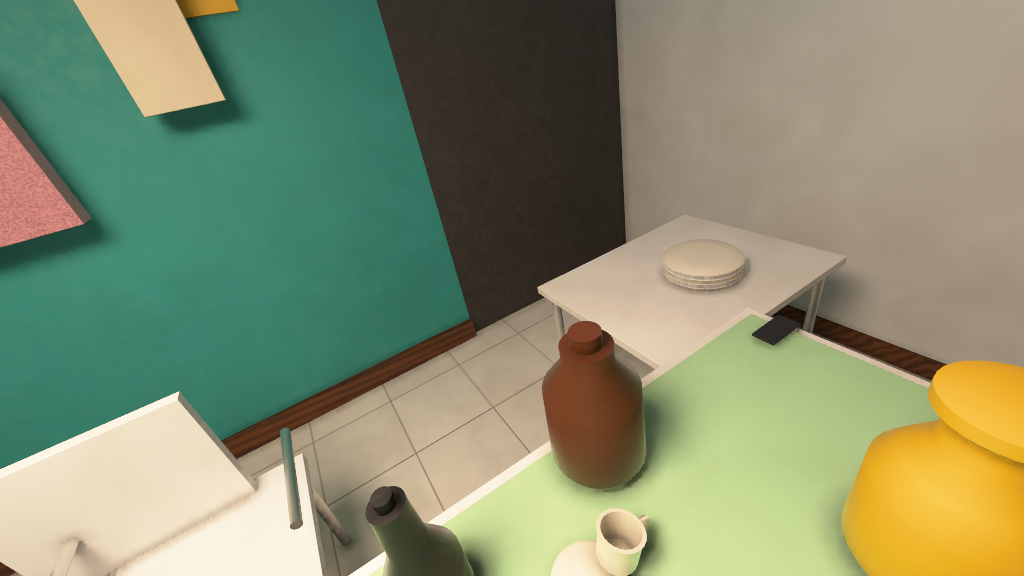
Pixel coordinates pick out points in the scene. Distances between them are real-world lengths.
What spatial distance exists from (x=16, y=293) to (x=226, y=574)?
1.335m

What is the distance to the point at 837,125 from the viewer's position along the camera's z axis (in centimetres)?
164.9

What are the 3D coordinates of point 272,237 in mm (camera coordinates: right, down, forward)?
(-1081, -228, 1833)

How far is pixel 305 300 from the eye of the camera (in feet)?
6.583

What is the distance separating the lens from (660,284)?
1542mm

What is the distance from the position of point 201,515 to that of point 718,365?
1.556 m

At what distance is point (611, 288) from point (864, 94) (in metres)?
1.200

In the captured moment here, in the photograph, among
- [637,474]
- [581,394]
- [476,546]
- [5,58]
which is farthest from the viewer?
[5,58]

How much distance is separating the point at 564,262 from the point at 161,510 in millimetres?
2288

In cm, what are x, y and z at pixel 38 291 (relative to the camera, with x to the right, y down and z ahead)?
(-175.2, 1.3, 150.2)

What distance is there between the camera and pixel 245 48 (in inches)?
61.23

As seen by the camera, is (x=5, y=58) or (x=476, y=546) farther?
(x=5, y=58)

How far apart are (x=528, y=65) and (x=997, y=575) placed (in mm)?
2321

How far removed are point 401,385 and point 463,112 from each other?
1525 millimetres

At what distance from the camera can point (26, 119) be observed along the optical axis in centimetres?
133.9

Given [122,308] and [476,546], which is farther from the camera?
[122,308]

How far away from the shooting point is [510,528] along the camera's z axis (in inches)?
30.82

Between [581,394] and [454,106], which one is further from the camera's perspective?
[454,106]

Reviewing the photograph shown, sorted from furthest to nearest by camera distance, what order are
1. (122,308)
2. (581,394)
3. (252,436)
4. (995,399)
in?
(252,436)
(122,308)
(581,394)
(995,399)

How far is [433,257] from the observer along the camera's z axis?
2.281 metres

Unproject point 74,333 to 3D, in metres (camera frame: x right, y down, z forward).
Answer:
(-1.722, 0.179, 1.598)

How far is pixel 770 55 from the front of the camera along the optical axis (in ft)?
5.741

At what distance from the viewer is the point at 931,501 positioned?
1.641 ft
